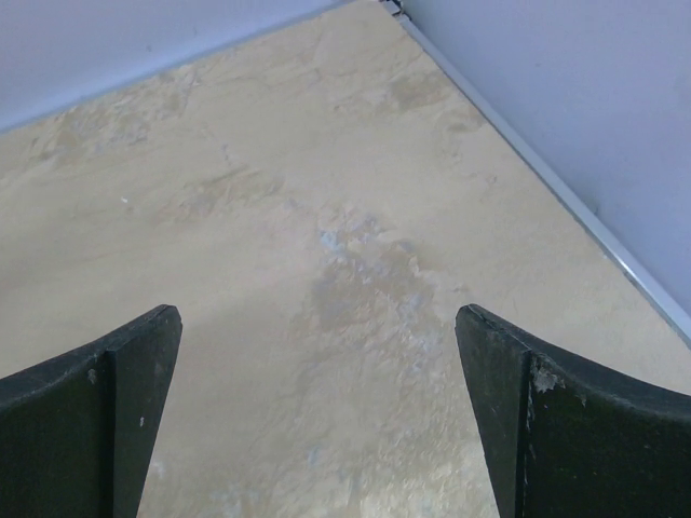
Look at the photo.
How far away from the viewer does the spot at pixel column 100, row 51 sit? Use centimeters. 43.8
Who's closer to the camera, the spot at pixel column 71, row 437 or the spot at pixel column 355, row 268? spot at pixel column 71, row 437
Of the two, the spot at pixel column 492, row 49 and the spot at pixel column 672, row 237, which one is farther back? spot at pixel column 492, row 49
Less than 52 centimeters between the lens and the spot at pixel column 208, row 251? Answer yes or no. Yes.
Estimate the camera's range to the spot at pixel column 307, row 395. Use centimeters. 27.2
